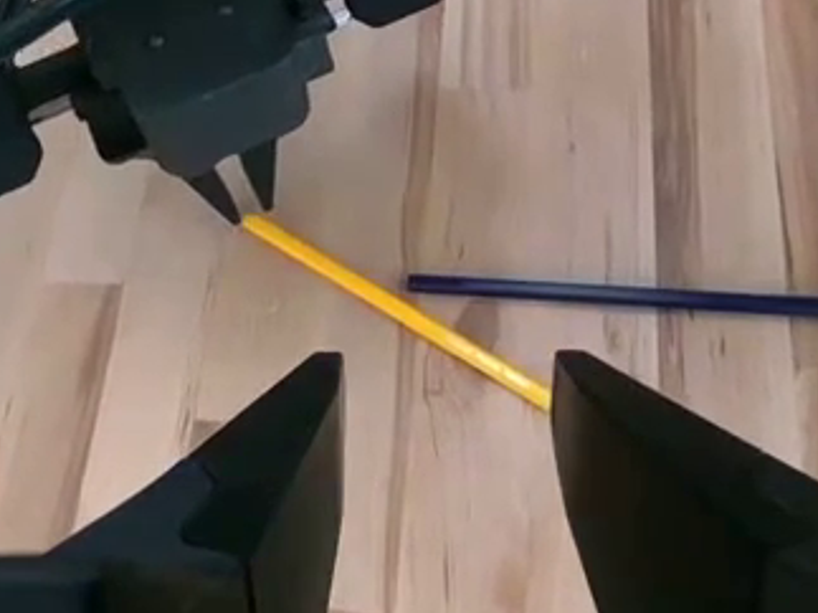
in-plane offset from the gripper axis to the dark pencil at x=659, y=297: 3.6 inches to the right and 2.6 inches down
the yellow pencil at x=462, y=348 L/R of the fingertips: right
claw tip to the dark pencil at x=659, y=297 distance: 8.3 inches
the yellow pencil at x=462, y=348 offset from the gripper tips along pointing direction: 7.1 inches
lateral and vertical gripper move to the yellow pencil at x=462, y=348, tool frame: 0.8 inches to the right and 3.5 inches down
